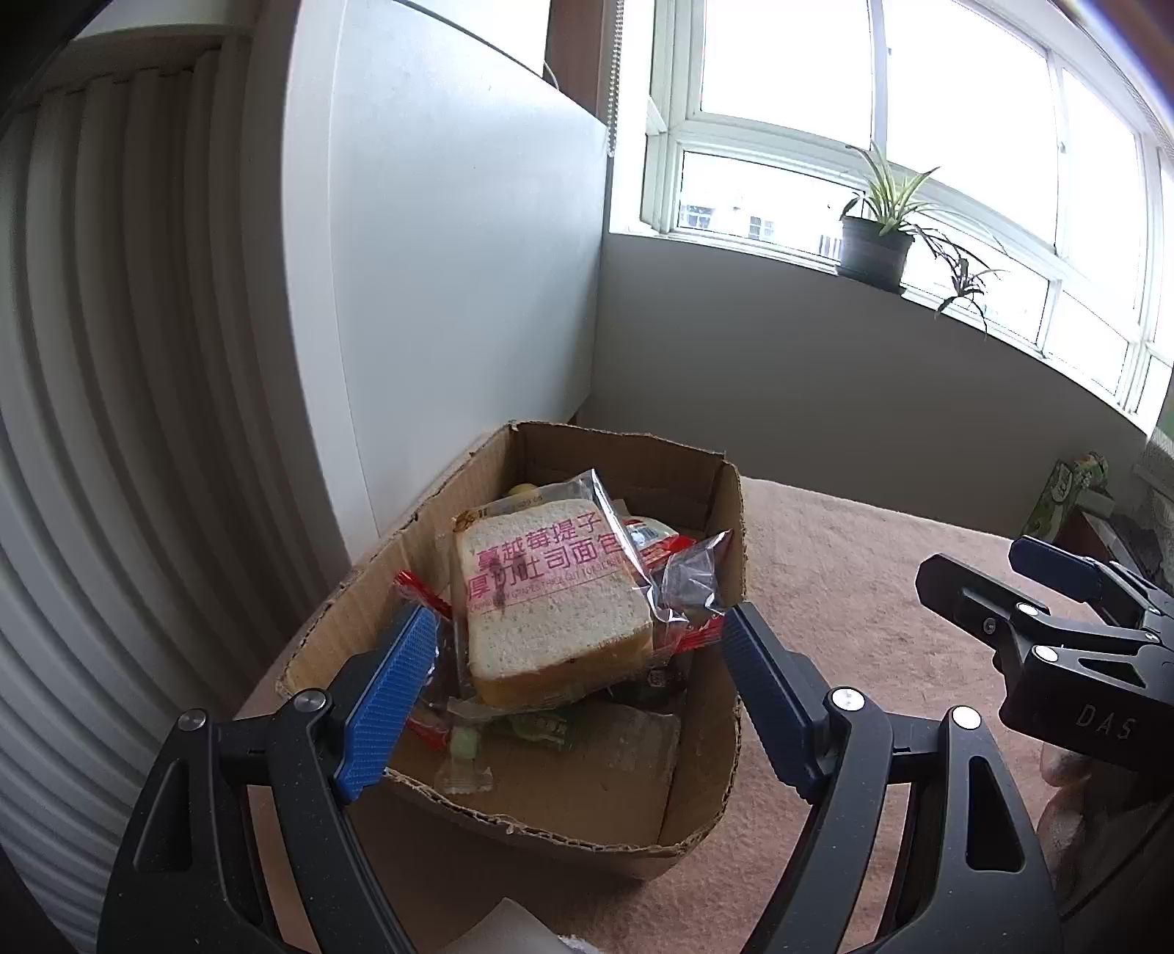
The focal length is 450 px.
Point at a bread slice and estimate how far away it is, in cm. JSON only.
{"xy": [552, 647], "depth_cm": 17.3}
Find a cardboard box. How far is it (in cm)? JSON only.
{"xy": [544, 806], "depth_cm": 15.6}
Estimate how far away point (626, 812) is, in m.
0.155
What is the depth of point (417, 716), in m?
0.167
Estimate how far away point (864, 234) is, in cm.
57.6
